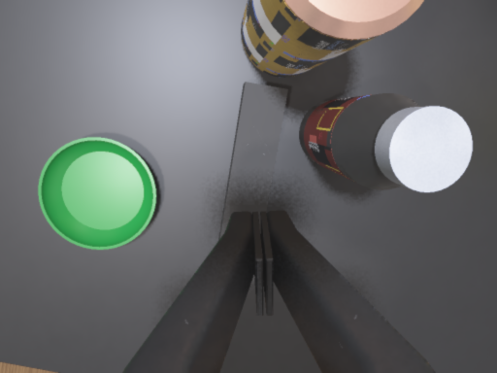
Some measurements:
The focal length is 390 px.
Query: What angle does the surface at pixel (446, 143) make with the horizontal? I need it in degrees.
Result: 0
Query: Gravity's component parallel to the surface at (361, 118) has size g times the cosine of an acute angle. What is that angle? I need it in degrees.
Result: 19
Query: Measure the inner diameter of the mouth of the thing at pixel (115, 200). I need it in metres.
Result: 0.065
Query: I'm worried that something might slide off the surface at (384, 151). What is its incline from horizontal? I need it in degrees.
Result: 89
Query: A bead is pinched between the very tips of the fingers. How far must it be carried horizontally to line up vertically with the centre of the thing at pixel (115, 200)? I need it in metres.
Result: 0.089
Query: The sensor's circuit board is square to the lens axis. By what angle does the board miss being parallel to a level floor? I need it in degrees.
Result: 11
